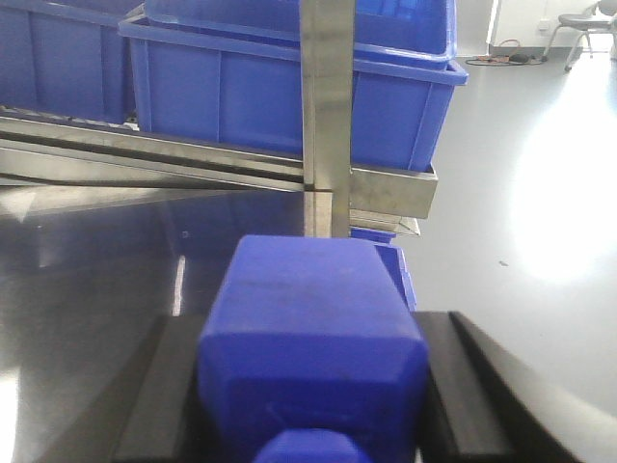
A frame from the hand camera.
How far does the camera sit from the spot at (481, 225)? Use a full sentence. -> From the viewpoint of this photo, the spot at (481, 225) is 196.2 cm away.
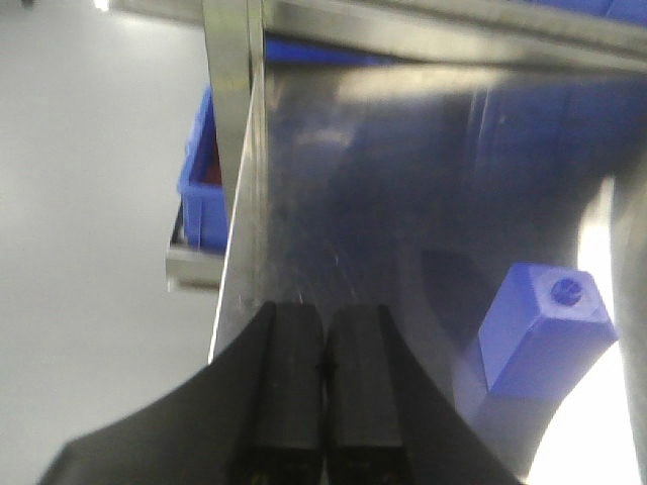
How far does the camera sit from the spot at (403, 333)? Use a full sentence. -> From the viewpoint of this photo, the spot at (403, 333) is 32.2 cm away.
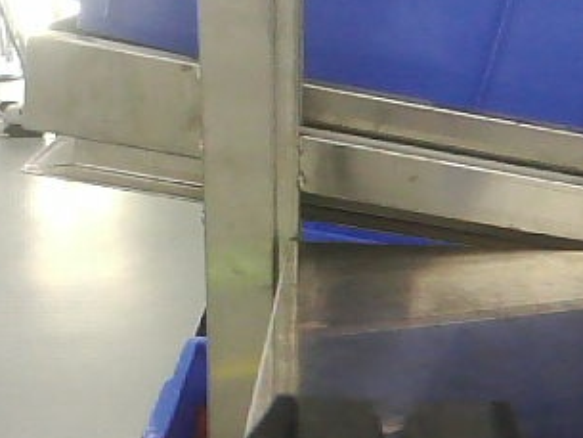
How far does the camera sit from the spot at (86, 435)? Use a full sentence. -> From the viewpoint of this photo, the spot at (86, 435) is 179.1 cm away.
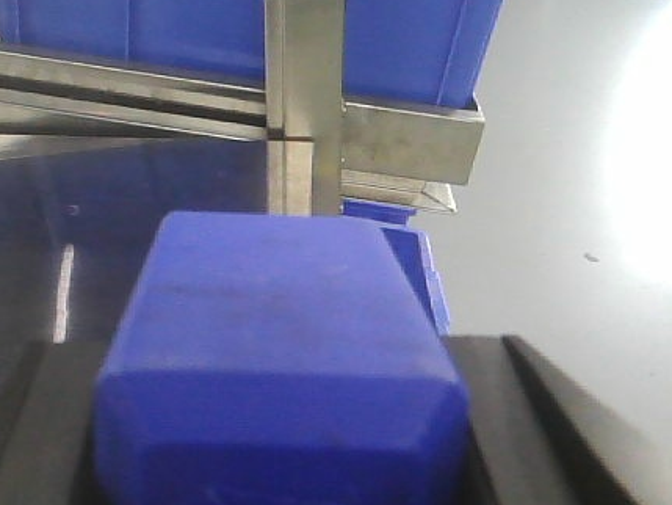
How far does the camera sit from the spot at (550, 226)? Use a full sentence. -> From the viewpoint of this photo, the spot at (550, 226) is 188.4 cm away.
